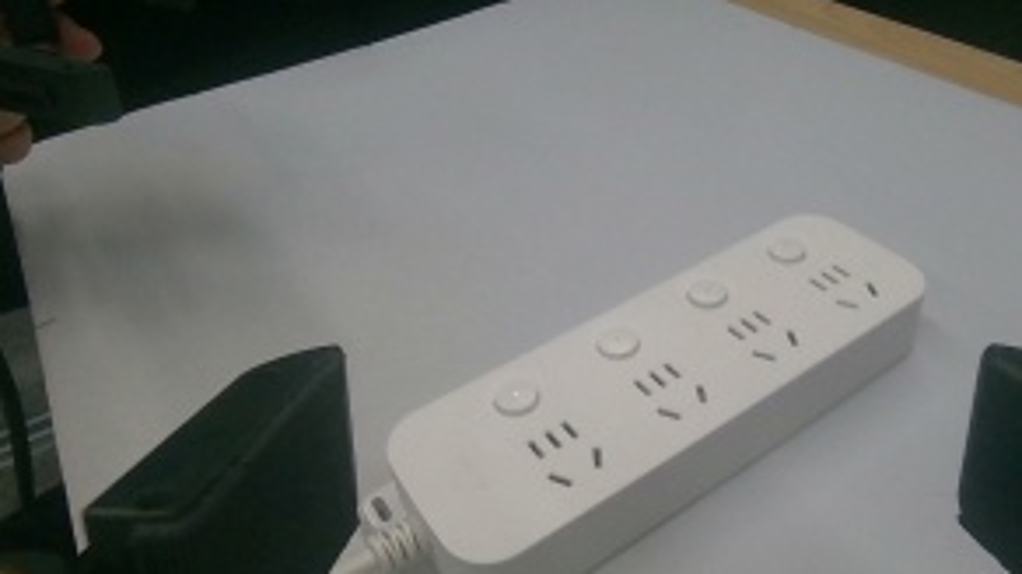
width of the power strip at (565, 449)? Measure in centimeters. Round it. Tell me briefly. The true width of the power strip at (565, 449) is 7 centimeters.
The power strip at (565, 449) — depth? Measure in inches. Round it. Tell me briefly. Measured from the camera, the power strip at (565, 449) is 9 inches away.
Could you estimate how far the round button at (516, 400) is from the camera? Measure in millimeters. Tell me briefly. The round button at (516, 400) is at a depth of 246 millimeters.
